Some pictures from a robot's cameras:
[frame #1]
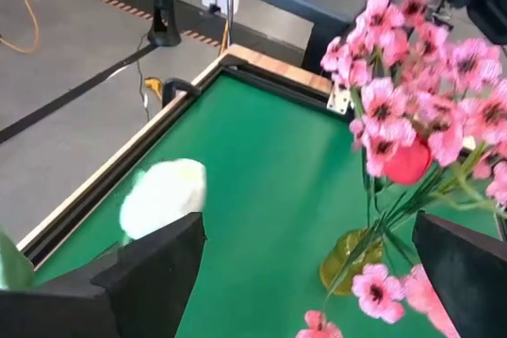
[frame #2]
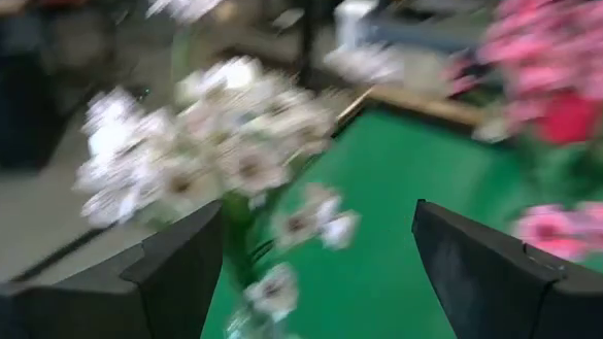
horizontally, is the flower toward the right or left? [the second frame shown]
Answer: right
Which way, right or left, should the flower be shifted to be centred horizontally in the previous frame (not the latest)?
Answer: left
